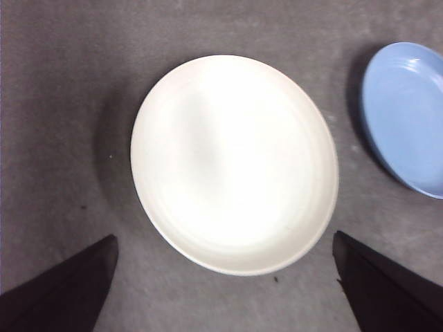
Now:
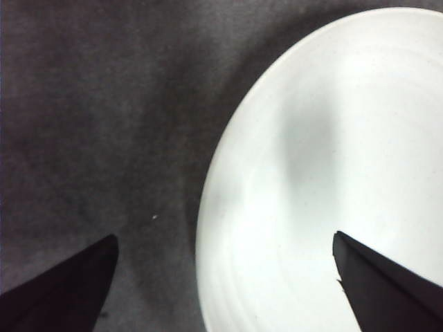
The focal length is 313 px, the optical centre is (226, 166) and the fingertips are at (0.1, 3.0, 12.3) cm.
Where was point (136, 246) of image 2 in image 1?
[100, 170]
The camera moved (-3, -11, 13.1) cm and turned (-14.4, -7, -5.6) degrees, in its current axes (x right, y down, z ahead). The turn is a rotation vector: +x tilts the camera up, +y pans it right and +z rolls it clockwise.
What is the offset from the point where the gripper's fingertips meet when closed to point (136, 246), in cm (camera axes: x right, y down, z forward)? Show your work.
Match in image 1: (100, 170)
Lens distortion: small
With the camera's turn undone = (100, 170) rotated by (14.4, 7, 5.6) degrees = (143, 81)
Parallax in y = 81 - 246 = -165 px
Pixels from centre = 81 - 166 = -85 px
Depth = (focal length × move down - pixels from centre × move ahead) / parallax = (313 × (-11) - (-85) × 13.1) / (-165) = (-3443 - (-1113.5)) / (-165) = -2329.5 / (-165) = 14.1 cm
Right of the camera = (x - centre x) × depth / focal length = (136 - 226) × 14.1 / 313 = -4.1 cm
Down from the camera = (y - centre y) × depth / focal length = (246 - 166) × 14.1 / 313 = 3.6 cm
Offset = (right, down, depth) - fingertips = (-4.1, 3.6, 14.1) - (0.1, 3.0, 12.3) = (-4.2, 0.6, 1.8) cm
Would the fingertips close on that exact spot? maybe
